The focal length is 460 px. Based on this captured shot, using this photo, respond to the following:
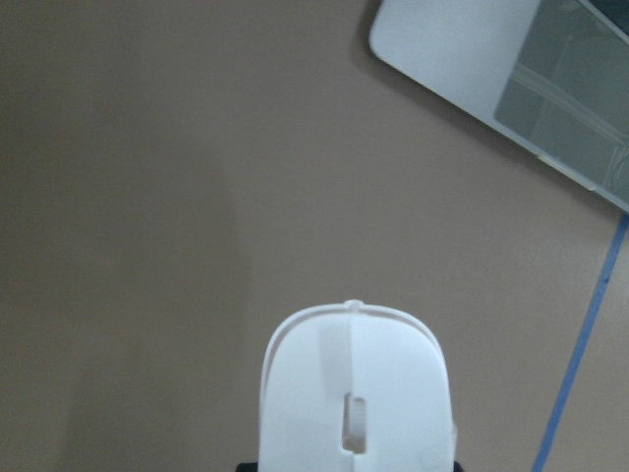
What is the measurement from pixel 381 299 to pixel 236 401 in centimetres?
9.5

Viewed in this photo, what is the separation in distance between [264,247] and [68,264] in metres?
0.088

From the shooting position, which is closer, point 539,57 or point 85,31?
point 85,31

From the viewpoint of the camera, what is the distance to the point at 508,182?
27.4 centimetres

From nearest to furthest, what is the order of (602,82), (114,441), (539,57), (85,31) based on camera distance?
(85,31)
(114,441)
(539,57)
(602,82)

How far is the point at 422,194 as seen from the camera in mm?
255

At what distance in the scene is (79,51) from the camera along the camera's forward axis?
187 mm

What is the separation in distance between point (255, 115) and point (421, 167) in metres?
0.096

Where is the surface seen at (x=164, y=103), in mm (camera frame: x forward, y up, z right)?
(201, 59, -66)

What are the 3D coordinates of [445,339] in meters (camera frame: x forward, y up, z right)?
(0.276, -0.062, 0.079)

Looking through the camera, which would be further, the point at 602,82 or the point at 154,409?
the point at 602,82

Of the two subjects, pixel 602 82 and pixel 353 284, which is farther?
pixel 602 82

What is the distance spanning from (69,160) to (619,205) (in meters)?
0.330

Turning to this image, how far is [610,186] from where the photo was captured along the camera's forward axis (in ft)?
0.993

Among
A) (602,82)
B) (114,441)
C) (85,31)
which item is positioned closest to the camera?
(85,31)

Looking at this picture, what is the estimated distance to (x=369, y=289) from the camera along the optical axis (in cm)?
25.2

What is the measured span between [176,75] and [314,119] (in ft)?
0.220

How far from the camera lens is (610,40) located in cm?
28.2

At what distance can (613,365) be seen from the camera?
33.6cm

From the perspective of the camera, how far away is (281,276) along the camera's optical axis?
0.233 m

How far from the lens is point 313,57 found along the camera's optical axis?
221mm

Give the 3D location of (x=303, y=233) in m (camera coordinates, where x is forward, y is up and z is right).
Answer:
(0.234, 0.002, -0.006)

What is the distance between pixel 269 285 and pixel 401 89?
123 mm
